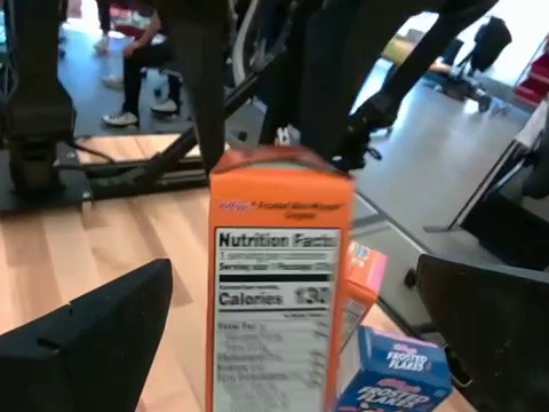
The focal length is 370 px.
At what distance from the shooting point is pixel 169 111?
2330 mm

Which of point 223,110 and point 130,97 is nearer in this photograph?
point 223,110

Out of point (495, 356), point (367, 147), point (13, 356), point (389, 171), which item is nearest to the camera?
point (13, 356)

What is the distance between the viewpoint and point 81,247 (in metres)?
0.434

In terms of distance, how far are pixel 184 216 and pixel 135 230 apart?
0.077 m

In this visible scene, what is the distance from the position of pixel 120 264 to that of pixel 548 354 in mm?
437

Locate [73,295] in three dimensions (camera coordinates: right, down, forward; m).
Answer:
(-0.213, 0.095, 0.380)

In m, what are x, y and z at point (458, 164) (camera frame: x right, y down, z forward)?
(1.565, -0.357, 3.212)

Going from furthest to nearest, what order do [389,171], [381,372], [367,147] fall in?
[389,171] → [367,147] → [381,372]

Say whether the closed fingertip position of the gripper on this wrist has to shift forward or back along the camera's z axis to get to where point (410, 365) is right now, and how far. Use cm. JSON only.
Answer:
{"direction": "forward", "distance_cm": 18.1}

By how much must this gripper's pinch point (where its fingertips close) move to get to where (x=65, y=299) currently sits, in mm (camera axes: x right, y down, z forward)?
(-224, 77, 264)

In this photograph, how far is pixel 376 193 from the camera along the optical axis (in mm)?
2368

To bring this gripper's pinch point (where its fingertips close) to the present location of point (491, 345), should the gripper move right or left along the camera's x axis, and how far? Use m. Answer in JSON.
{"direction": "right", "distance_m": 0.040}

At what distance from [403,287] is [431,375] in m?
1.518

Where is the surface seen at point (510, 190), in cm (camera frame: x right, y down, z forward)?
(83.2, -5.4, 132.9)

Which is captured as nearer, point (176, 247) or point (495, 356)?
point (495, 356)

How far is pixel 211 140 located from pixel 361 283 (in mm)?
268

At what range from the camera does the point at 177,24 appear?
118 mm

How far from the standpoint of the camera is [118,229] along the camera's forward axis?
18.79 inches

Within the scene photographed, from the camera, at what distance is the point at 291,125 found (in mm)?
673

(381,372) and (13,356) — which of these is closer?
(13,356)

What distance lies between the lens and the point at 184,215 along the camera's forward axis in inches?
21.33

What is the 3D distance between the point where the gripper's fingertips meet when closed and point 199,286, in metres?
0.360

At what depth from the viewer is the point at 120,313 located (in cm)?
7.4

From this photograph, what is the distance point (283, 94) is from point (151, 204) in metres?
0.291

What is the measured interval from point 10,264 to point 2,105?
0.570 ft

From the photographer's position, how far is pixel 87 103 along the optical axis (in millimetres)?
2293
